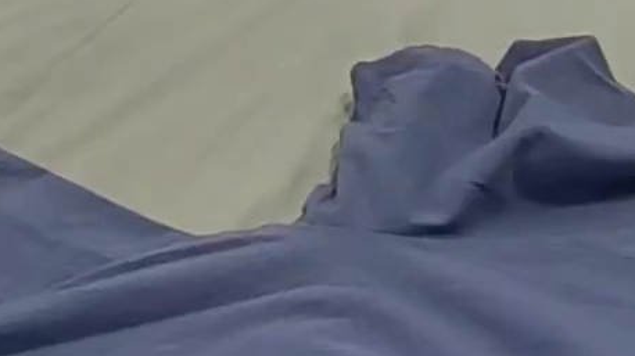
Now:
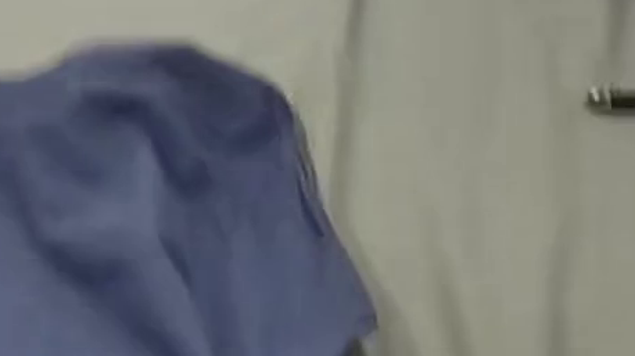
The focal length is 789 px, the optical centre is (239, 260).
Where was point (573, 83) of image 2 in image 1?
out of view
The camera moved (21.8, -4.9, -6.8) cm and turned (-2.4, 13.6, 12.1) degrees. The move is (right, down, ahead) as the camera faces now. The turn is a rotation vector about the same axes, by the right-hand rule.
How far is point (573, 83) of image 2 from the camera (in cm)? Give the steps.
Match in image 1: out of view, so can't triangulate
Estimated depth: about 47.6 cm
